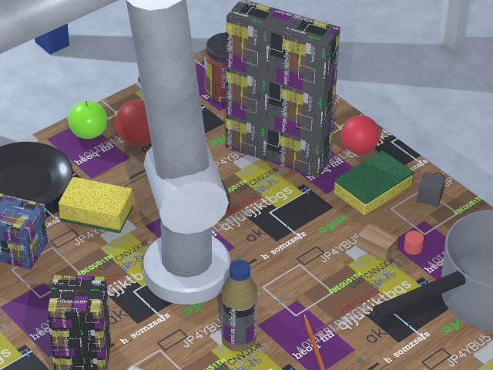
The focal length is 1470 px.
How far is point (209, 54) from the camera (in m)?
2.553
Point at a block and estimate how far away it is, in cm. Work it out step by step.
Position in the image: (430, 189)
Endpoints: (427, 203), (434, 174)
Size in the image = sqrt((434 - 427)^2 + (203 - 174)^2) = 30 px
True size: about 4.9 cm
Distance from the camera = focal length * true size / size in the image = 1470 * 4.9 / 30 = 240.1 cm
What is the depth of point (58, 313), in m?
2.052
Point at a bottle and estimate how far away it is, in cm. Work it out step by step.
Position in the image: (239, 307)
Endpoints: (222, 305), (256, 305)
Size in the image = 256 - 222 = 34 px
True size: about 5.0 cm
Distance from the camera = focal length * true size / size in the image = 1470 * 5.0 / 34 = 216.2 cm
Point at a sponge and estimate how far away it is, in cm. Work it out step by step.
Position in the image: (95, 204)
Endpoints: (61, 197), (130, 211)
Size in the image = sqrt((130 - 61)^2 + (211 - 197)^2) = 70 px
True size: about 11.2 cm
Distance from the camera = focal length * true size / size in the image = 1470 * 11.2 / 70 = 235.2 cm
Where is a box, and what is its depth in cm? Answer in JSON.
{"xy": [79, 322], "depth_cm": 206.4}
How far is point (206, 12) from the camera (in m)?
3.869
